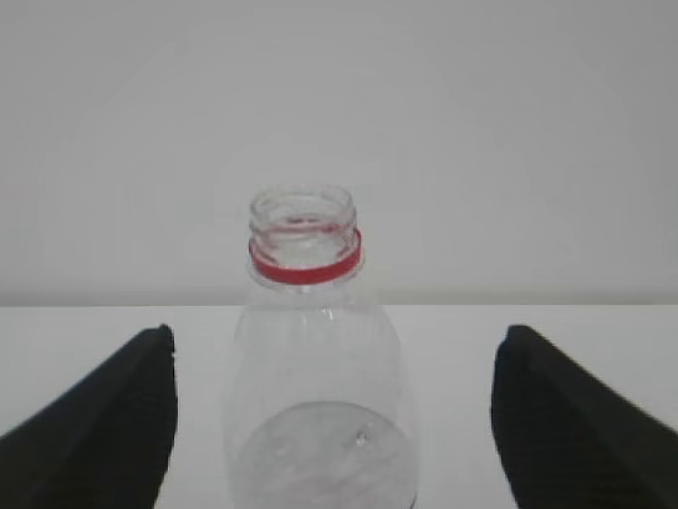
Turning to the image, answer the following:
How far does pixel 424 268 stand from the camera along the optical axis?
506 millimetres

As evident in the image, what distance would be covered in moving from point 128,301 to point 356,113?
26.6 centimetres

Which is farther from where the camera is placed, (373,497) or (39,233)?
(39,233)

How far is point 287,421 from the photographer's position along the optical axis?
0.194m

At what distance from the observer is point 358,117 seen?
17.37 inches

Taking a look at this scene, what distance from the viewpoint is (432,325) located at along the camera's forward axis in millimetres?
487

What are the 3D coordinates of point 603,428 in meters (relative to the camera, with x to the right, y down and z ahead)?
(0.034, 0.022, 0.081)

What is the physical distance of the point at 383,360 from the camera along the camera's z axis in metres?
0.453

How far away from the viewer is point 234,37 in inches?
16.41

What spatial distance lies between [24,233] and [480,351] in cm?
38.2

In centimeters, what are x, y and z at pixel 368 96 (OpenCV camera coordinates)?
(2.1, -11.4, 43.3)

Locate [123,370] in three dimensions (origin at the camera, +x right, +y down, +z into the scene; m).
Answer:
(-0.034, 0.018, 0.097)

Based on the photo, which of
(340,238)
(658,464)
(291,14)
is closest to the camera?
(658,464)

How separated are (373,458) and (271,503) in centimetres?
3.4

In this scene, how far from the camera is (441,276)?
509 millimetres

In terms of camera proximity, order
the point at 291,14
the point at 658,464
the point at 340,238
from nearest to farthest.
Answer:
the point at 658,464 → the point at 340,238 → the point at 291,14

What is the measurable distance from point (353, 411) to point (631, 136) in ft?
1.127

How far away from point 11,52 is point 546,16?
14.67 inches

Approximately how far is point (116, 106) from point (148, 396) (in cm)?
39.4

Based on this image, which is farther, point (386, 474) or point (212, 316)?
point (212, 316)

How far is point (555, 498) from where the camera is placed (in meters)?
0.093

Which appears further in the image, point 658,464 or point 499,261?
point 499,261

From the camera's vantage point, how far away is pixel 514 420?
0.108 metres
